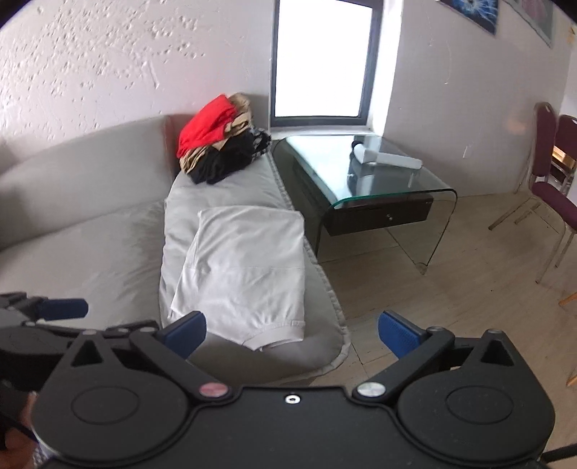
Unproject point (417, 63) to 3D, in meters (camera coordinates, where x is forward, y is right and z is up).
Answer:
(0.825, 0.499, 0.769)

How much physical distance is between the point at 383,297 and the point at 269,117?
0.793 meters

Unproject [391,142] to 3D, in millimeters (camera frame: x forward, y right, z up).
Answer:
(1058, 418, 470)

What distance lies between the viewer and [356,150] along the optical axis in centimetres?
78.5

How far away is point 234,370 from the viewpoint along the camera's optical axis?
1.131 feet

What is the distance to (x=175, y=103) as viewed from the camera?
0.714m

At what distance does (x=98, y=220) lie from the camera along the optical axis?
25.43 inches

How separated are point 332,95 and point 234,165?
0.612 meters

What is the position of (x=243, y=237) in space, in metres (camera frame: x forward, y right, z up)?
(0.470, -0.093, 0.022)

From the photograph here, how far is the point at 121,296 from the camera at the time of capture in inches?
17.77

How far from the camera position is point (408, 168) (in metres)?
0.778

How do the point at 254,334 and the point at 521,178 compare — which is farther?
the point at 521,178

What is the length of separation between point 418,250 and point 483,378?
1.060 metres

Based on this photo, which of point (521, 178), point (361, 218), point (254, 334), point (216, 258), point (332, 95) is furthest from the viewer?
point (521, 178)

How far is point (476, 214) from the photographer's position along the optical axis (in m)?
1.344

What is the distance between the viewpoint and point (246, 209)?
532 mm

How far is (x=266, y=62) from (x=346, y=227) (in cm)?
59.4

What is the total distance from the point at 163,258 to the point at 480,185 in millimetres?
1831

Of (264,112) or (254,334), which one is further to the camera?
(264,112)

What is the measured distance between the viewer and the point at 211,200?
57.8 cm

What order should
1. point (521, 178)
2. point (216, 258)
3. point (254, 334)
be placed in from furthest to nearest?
point (521, 178) → point (216, 258) → point (254, 334)

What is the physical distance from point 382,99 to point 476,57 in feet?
2.036

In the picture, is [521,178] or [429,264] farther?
[521,178]
